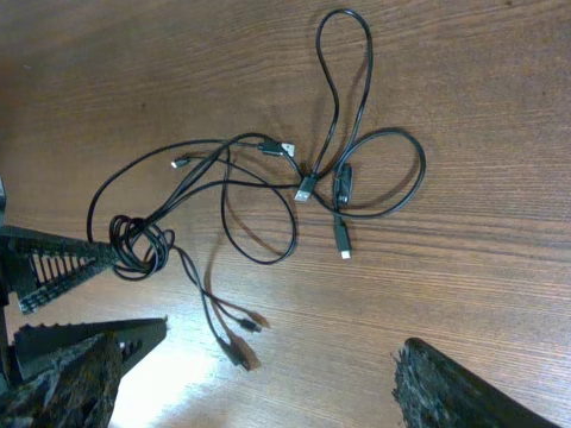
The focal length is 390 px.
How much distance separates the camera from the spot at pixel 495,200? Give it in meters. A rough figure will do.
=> 0.30
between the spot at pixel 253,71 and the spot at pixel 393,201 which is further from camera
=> spot at pixel 253,71
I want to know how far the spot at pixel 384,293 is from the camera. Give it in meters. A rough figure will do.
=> 0.35
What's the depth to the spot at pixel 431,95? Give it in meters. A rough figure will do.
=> 0.32
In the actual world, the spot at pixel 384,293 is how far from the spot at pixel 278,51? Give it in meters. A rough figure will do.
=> 0.25
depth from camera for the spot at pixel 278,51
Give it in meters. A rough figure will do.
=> 0.38
